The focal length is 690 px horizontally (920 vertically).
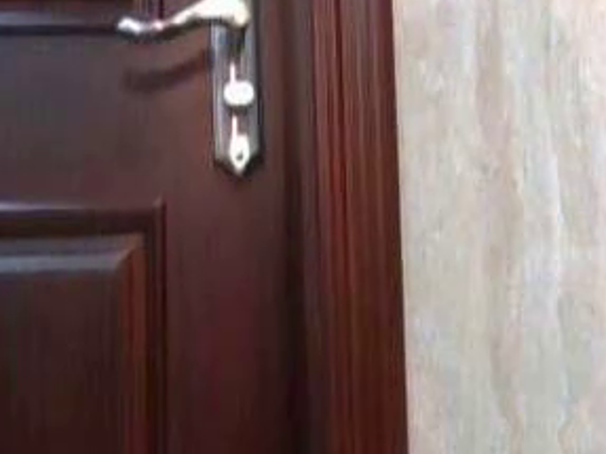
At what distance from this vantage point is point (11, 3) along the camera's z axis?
0.64 m

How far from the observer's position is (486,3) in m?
0.60

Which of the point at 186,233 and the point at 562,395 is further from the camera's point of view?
the point at 186,233

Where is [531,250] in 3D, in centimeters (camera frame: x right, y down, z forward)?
(18.7, 1.5, 57.7)

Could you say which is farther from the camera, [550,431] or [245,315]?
[245,315]

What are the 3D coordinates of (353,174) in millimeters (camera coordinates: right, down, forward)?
(40, -30, 550)

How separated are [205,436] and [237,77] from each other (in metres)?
0.25

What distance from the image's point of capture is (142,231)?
2.072ft

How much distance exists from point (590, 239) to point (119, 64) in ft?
1.42

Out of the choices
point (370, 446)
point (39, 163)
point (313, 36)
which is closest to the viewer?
point (370, 446)

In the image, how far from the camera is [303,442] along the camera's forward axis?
57.0cm

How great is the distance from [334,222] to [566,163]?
0.20 metres

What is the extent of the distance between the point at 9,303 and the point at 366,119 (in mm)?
340

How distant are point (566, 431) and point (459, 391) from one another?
0.302 feet

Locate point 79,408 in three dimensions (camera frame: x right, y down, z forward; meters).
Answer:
(-0.203, 0.123, 0.605)

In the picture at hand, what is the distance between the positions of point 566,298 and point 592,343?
0.03 m

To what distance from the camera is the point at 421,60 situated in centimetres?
58.7

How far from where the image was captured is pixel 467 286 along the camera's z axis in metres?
0.57

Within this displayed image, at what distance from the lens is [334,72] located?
563 mm

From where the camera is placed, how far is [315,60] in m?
0.57

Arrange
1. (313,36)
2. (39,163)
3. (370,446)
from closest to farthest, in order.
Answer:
(370,446), (313,36), (39,163)

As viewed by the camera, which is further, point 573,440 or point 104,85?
point 104,85

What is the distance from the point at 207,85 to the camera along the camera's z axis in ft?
2.15
